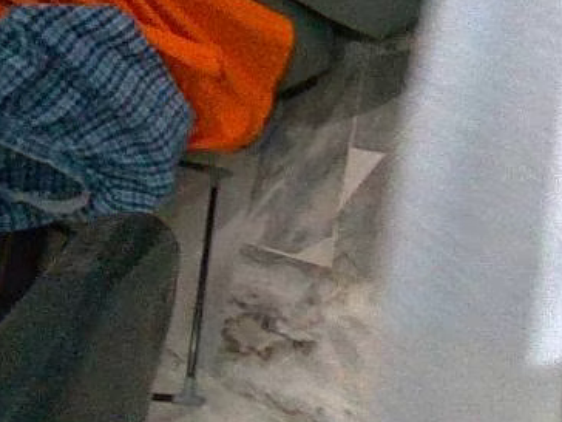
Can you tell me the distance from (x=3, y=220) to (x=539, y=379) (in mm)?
917

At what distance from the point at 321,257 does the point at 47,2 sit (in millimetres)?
604

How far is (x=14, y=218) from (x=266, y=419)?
541mm

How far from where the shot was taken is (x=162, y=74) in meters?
0.930

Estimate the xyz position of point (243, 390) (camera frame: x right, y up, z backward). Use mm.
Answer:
(-69, -339, -1190)

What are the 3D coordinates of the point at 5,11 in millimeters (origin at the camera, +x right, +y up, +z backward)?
(-388, 282, -925)

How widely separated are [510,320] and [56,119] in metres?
0.866

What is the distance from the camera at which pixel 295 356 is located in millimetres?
1119

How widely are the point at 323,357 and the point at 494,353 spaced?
1.005m

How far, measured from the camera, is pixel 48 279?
0.079 m

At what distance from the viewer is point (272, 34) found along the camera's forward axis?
3.367 ft

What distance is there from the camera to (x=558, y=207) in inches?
3.88

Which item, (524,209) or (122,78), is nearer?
(524,209)

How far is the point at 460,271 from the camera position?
8.9 centimetres

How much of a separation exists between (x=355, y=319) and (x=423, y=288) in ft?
3.217

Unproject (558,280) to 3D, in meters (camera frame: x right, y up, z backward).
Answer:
(0.044, -0.011, -0.095)

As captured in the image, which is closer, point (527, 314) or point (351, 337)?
point (527, 314)

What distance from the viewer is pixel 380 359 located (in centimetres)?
8.4

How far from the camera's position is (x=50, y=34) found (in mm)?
849

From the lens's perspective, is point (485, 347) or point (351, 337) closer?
point (485, 347)

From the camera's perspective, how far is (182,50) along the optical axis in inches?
37.65
